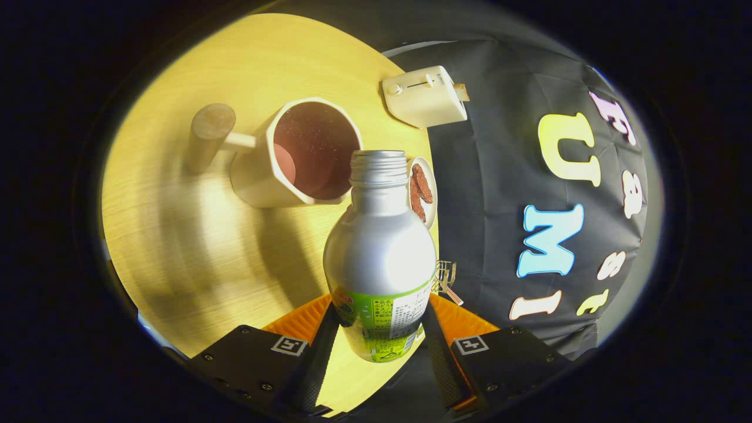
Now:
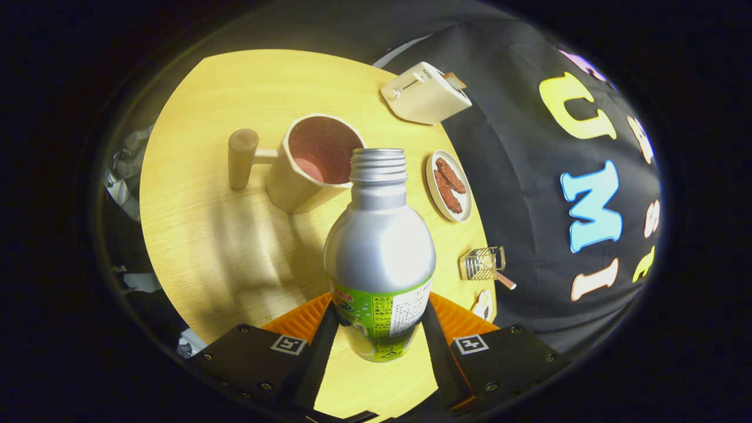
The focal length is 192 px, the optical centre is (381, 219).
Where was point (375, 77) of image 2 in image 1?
[381, 67]
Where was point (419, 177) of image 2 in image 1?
hidden
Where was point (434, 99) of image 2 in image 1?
[435, 105]
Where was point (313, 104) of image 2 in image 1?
[305, 81]
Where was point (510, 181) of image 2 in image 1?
[476, 199]
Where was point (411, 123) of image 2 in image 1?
[400, 122]
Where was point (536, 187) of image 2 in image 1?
[498, 210]
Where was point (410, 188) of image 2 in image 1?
hidden
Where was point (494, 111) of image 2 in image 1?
[484, 130]
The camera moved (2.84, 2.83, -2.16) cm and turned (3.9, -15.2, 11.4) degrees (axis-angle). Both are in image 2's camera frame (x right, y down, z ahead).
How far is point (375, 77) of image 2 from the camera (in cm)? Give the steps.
Match in image 1: (381, 67)
Lens distortion: too large to triangulate
Depth by eye ≈ 46.1 cm
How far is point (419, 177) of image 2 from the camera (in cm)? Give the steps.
Match in image 1: hidden, so can't triangulate
Depth by eye ≈ 41.2 cm
